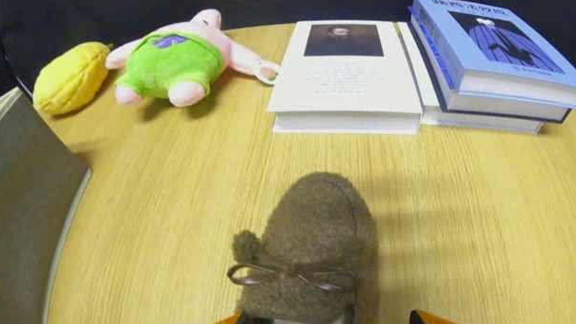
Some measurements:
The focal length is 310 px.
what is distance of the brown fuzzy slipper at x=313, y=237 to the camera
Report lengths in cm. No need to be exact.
19 centimetres.

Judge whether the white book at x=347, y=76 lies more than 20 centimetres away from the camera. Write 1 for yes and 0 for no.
1

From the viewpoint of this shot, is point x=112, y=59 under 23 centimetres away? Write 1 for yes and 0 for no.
0

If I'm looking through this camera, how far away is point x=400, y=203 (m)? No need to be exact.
0.27 metres.

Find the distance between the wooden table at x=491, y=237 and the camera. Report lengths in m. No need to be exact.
0.23 metres.

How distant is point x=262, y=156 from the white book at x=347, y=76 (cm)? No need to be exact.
15 centimetres.

